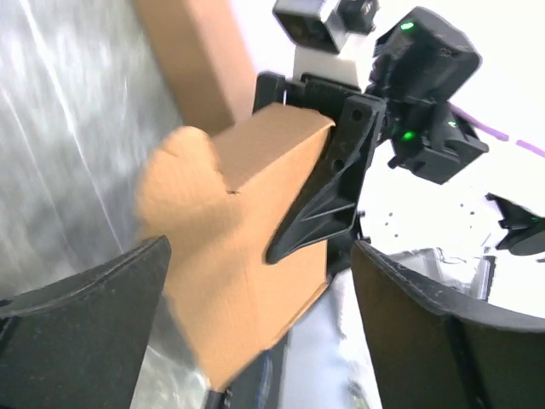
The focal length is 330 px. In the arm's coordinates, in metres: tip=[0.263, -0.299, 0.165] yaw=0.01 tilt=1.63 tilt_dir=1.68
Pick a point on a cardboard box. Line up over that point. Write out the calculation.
Cardboard box: pixel (196, 37)
Going straight down, the gripper lands at: (185, 270)
Error right in the image: about -0.033 m (as if seen from straight overhead; perspective puts the point's pixel right of the landing spot)
Error up in the image: about 0.305 m
Image right, in the arm's axes = (cos(yaw), sin(yaw)) = (cos(0.01), sin(0.01)) = (1.000, 0.010)
Image up, in the arm's axes = (-sin(yaw), cos(yaw)) = (-0.010, 1.000)
Move = error right * image right + error up * image up = -0.033 * (1.000, 0.010) + 0.305 * (-0.010, 1.000) = (-0.036, 0.305) m
Goal = tip + move = (0.263, -0.299) + (-0.036, 0.305) = (0.227, 0.006) m
Length of the move = sqrt((-0.036)^2 + 0.305^2) = 0.307 m
Lined up before moving (within 0.02 m)? 0.307 >= 0.02, so no
